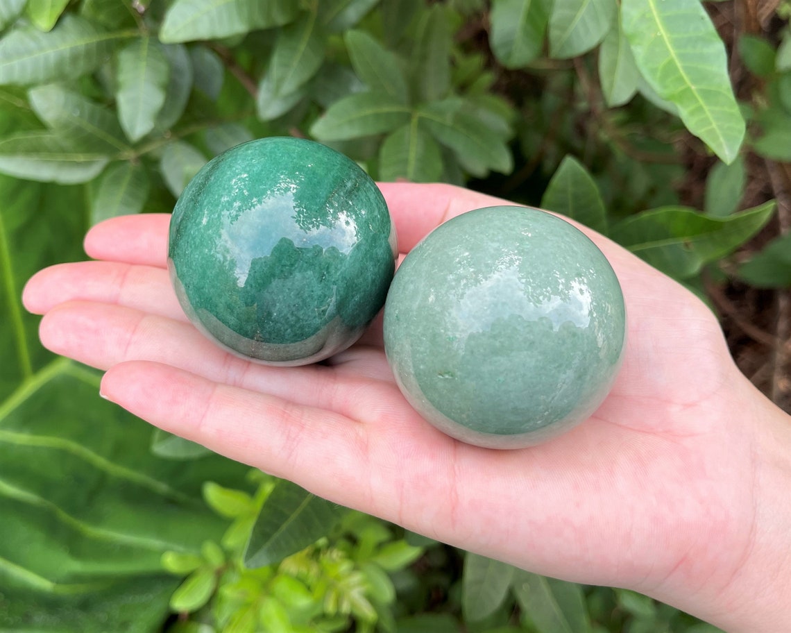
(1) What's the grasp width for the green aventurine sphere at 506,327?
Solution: 5.3 cm
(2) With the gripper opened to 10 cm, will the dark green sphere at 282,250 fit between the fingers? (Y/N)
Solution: Y
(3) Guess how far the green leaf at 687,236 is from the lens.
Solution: 24.3 cm
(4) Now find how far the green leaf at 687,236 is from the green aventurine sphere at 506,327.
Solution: 8.2 cm
